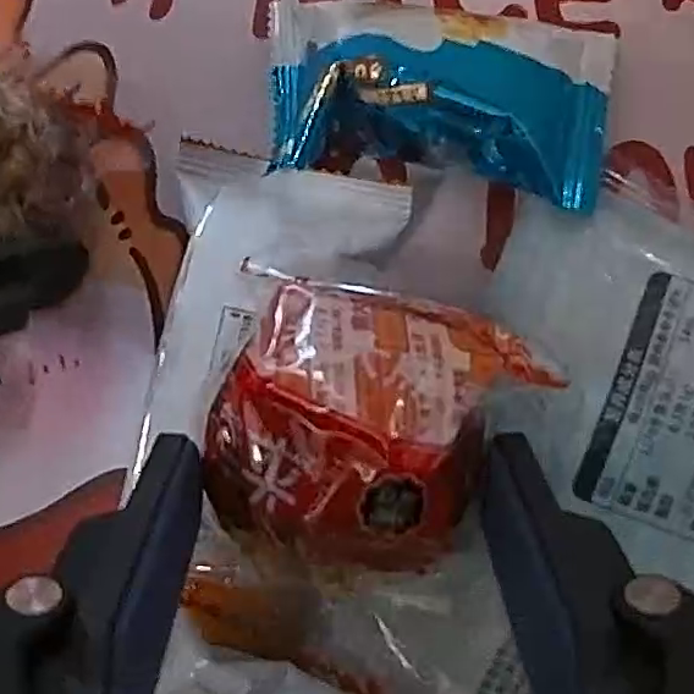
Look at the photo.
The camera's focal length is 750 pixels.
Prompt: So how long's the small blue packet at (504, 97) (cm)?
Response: 7.4 cm

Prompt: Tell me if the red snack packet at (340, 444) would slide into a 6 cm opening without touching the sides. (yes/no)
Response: Yes

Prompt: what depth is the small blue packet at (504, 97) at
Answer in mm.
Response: 141 mm

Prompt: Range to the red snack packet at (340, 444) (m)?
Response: 0.104 m

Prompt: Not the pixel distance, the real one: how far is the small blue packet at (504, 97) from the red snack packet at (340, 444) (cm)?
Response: 7.6 cm

